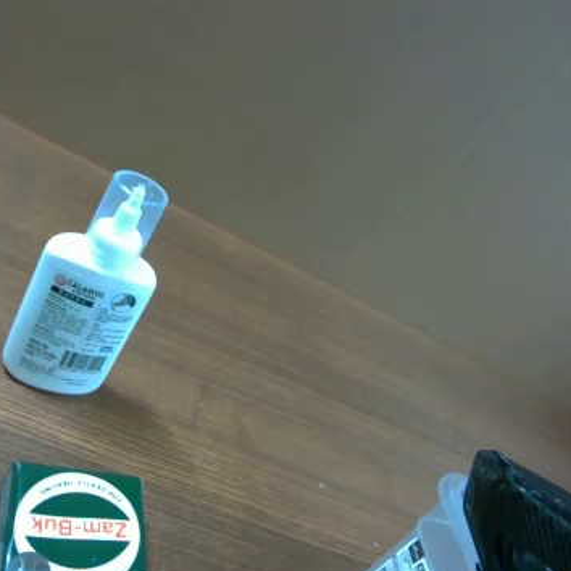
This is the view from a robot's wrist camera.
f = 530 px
(1) I'm trying to figure out if the label @ (89, 315) or the green Zam-Buk box is closer to the camera. Which?
(A) the green Zam-Buk box (B) the label
Solution: (A) the green Zam-Buk box
(2) How far should the jaws open to grab the label @ (89, 315)?
(A) 8 centimetres (B) 2 centimetres (C) 3 centimetres (D) 5 centimetres
Solution: (D) 5 centimetres
